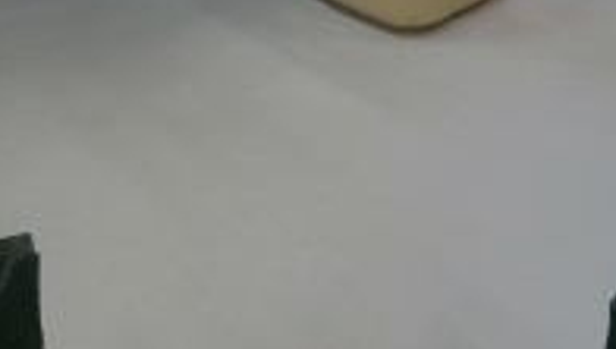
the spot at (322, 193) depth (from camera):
246 mm
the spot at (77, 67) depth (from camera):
318 mm
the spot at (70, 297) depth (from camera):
210 mm
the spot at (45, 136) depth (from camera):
277 mm
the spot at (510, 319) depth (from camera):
202 mm
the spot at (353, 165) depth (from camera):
259 mm
